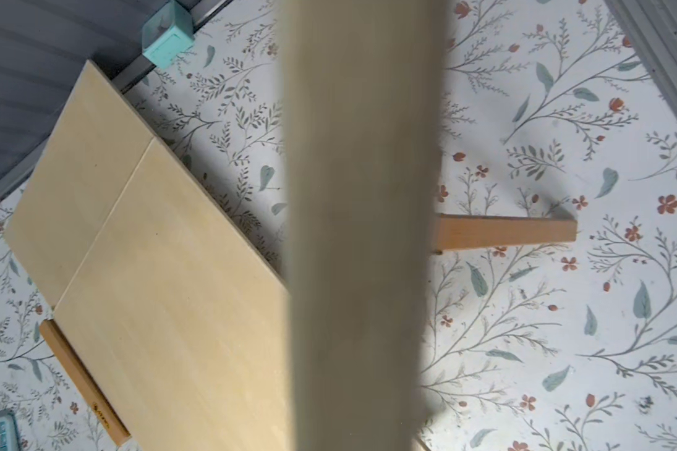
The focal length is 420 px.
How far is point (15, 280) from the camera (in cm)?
65.4
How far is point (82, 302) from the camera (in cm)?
54.4
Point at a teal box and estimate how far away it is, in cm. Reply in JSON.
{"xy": [167, 32], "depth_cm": 50.6}
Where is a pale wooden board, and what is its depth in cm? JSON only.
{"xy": [101, 137], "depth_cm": 52.3}
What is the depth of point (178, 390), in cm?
49.0
